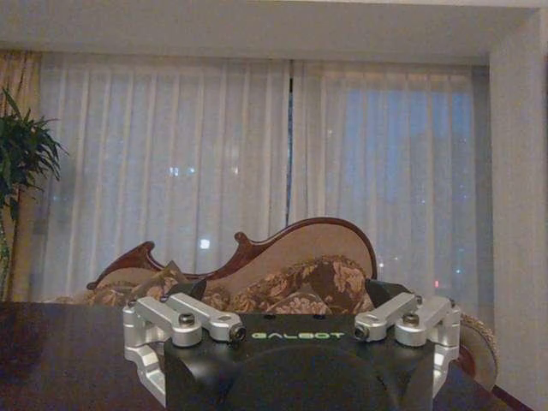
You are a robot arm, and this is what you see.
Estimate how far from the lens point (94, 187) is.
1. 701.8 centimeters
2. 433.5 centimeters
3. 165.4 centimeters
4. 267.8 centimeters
4.
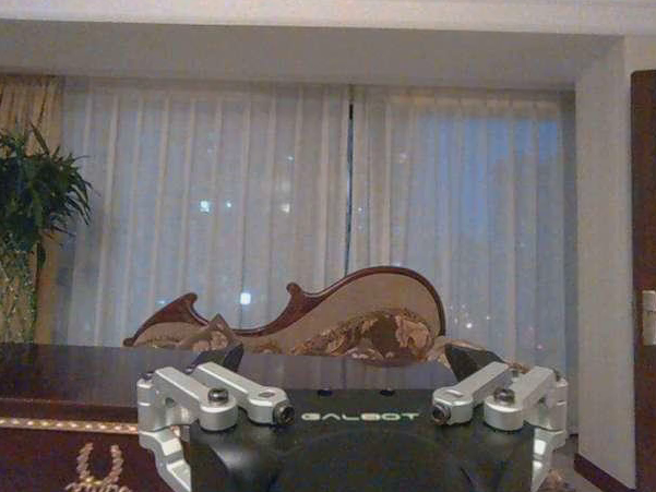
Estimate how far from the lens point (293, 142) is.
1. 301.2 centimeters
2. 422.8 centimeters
1.
